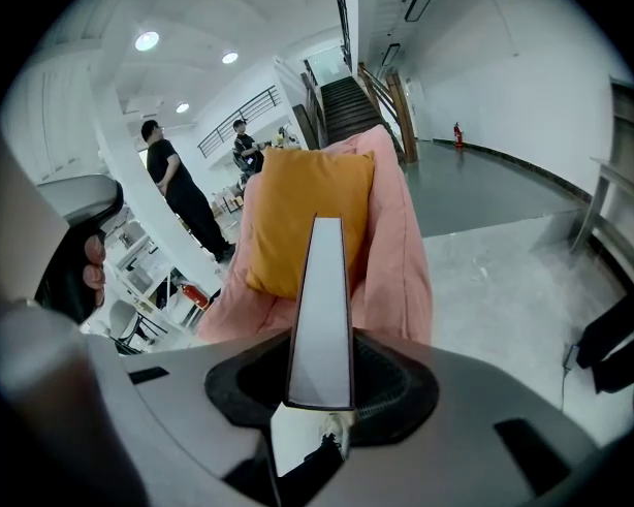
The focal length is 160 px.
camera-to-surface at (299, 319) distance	0.10 metres
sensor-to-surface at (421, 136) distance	3.07 metres
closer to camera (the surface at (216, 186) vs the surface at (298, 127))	the surface at (298, 127)
